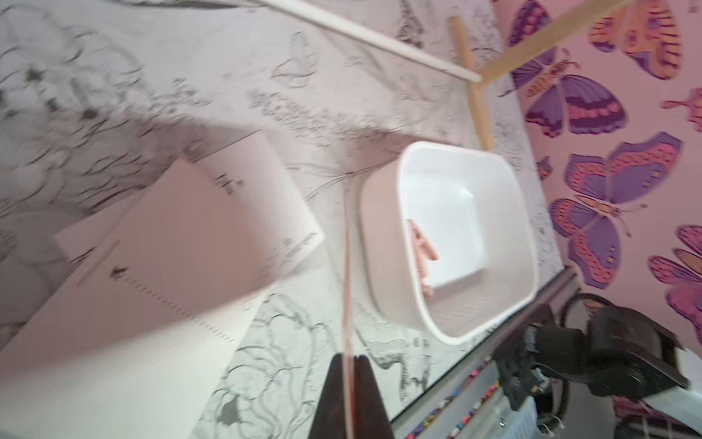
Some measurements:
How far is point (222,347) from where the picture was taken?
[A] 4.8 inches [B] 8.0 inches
[B] 8.0 inches
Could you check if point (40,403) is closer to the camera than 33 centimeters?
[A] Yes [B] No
[A] Yes
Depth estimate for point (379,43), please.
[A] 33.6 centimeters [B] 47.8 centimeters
[A] 33.6 centimeters
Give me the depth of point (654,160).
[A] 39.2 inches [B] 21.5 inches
[B] 21.5 inches
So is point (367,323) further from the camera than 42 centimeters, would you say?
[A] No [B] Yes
[A] No
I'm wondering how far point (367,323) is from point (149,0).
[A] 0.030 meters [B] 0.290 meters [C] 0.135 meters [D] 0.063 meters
[B] 0.290 meters
